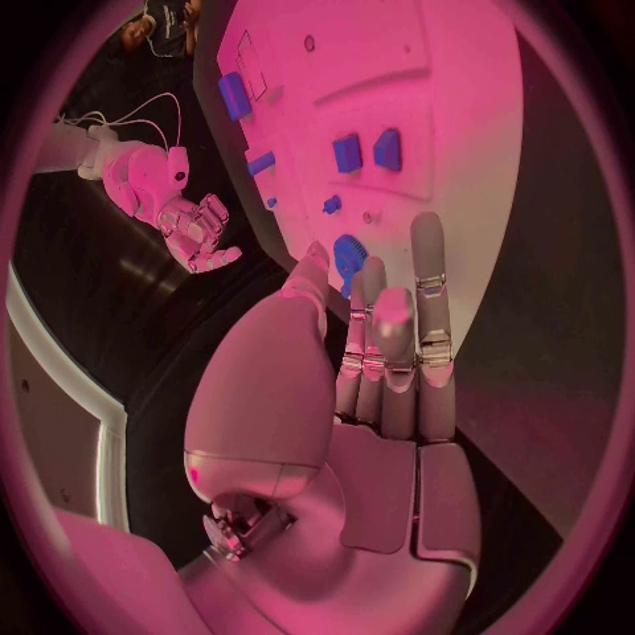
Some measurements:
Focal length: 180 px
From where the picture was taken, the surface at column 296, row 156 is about 186 mm away.
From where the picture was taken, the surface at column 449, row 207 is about 96 mm away.
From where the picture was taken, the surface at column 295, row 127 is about 157 mm away.
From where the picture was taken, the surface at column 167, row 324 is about 1042 mm away.
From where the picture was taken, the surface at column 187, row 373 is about 894 mm away.
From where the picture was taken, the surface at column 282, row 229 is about 368 mm away.
